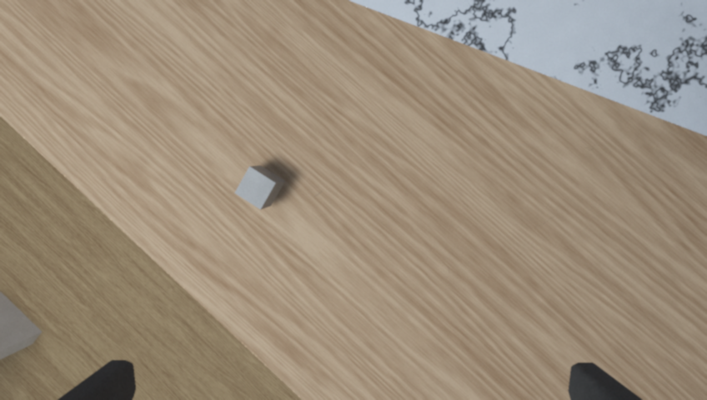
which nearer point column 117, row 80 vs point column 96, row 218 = Point column 117, row 80.
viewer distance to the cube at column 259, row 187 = 340 mm.
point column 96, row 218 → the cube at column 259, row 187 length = 1023 mm.
